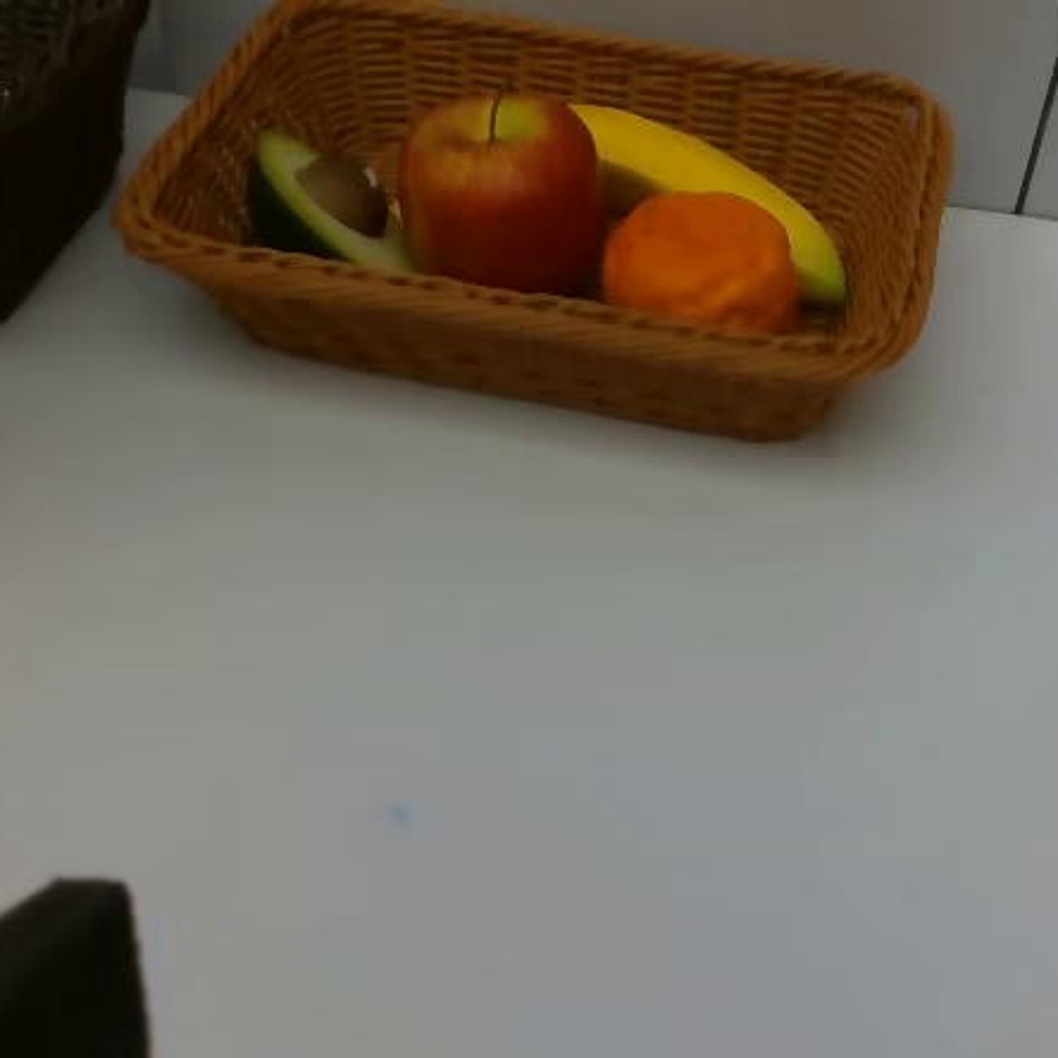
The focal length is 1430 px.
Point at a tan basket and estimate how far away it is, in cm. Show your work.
Location: (532, 384)
Edges: (154, 148), (932, 277)
Size in pixels = √((932 - 154)² + (277 - 148)²) = 789 px
Actual size ≈ 29.4 cm
Distance from the camera = focal length × actual size / size in pixels = 1430 × 29.4 / 789 = 53.3 cm
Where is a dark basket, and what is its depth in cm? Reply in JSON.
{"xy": [5, 191], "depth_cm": 53.8}
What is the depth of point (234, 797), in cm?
43.9
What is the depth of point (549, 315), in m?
0.498
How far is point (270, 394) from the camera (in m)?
0.565
